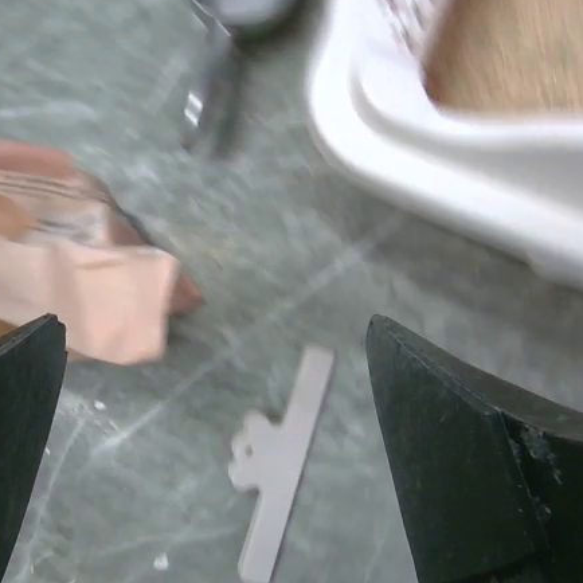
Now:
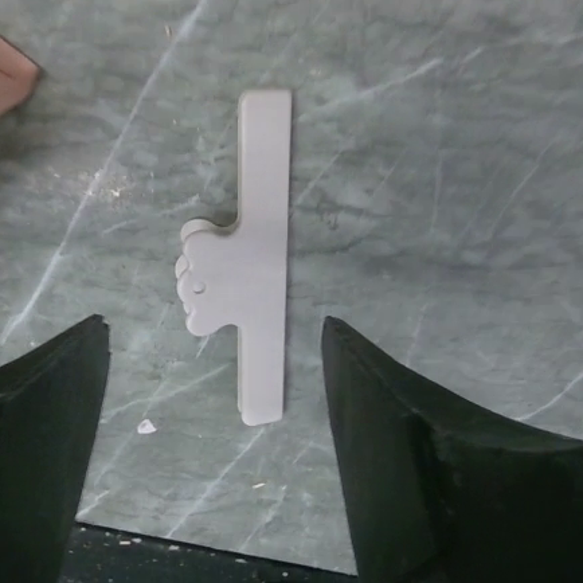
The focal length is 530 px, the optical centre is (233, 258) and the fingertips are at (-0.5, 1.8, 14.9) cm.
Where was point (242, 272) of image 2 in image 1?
[277, 452]
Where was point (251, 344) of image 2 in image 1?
[266, 509]
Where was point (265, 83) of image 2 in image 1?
[321, 344]
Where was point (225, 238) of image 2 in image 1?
[272, 426]
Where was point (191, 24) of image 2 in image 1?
[292, 304]
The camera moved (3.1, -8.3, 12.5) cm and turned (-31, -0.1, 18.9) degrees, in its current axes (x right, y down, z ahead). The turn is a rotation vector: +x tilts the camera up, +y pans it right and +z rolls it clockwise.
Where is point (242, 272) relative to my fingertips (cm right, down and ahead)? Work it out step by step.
Same point in image 1: (277, 452)
Lens distortion: small
With the camera's turn undone = (277, 452) rotated by (31, 0.1, -18.9) degrees = (288, 137)
Shift in y = 137 - 272 = -135 px
Pixels from centre = 137 - 258 = -121 px
Depth = (focal length × move down - pixels from centre × move ahead) / shift = (530 × (-8.3) - (-121) × 12.5) / (-135) = (-4399 - (-1512.5)) / (-135) = -2886.5 / (-135) = 21.4 cm
Right of the camera = (x - centre x) × depth / focal length = (242 - 233) × 21.4 / 530 = 0.4 cm
Down from the camera = (y - centre y) × depth / focal length = (272 - 258) × 21.4 / 530 = 0.6 cm
Offset = (right, down, depth) - fingertips = (0.4, 0.6, 21.4) - (-0.5, 1.8, 14.9) = (0.9, -1.2, 6.5) cm
Would closing now pinch that exact spot? no
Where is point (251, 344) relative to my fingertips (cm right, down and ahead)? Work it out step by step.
Same point in image 1: (266, 509)
Lens distortion: small
With the camera's turn undone = (266, 509) rotated by (31, 0.1, -18.9) degrees = (291, 188)
Shift in y = 188 - 344 = -156 px
Pixels from centre = 188 - 258 = -70 px
Depth = (focal length × move down - pixels from centre × move ahead) / shift = (530 × (-8.3) - (-70) × 12.5) / (-156) = (-4399 - (-875)) / (-156) = -3524 / (-156) = 22.6 cm
Right of the camera = (x - centre x) × depth / focal length = (251 - 233) × 22.6 / 530 = 0.8 cm
Down from the camera = (y - centre y) × depth / focal length = (344 - 258) × 22.6 / 530 = 3.7 cm
Offset = (right, down, depth) - fingertips = (0.8, 3.7, 22.6) - (-0.5, 1.8, 14.9) = (1.3, 1.9, 7.7) cm
Would closing now pinch that exact spot? no
